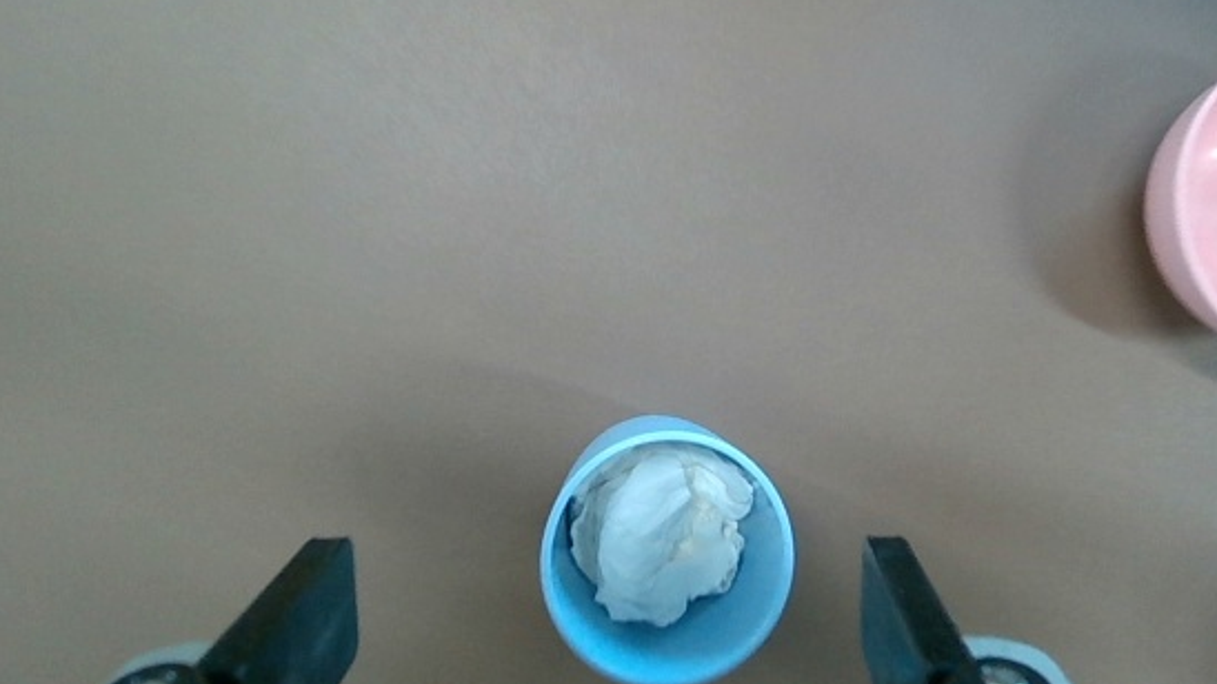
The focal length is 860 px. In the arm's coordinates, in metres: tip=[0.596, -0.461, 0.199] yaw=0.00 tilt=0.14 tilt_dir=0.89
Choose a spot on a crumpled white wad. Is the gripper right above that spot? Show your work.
Crumpled white wad: at (658, 531)
Where the gripper would land: (598, 387)
Offset right in the picture ≈ 0.019 m
Offset up in the picture ≈ -0.041 m
Picture right, in the arm's axes = (cos(yaw), sin(yaw)) = (cos(0.00), sin(0.00)) = (1.000, 0.000)
Picture up, in the arm's axes = (-sin(yaw), cos(yaw)) = (0.000, 1.000)
Move = offset right * picture right + offset up * picture up = 0.019 * (1.000, 0.000) + (-0.041) * (0.000, 1.000) = (0.019, -0.041) m
New position = tip + move = (0.596, -0.461) + (0.019, -0.041) = (0.615, -0.502) m
Distance to move = sqrt(0.019^2 + (-0.041)^2) = 0.045 m
Lined up (within 0.02 m)? 0.045 >= 0.02, so no
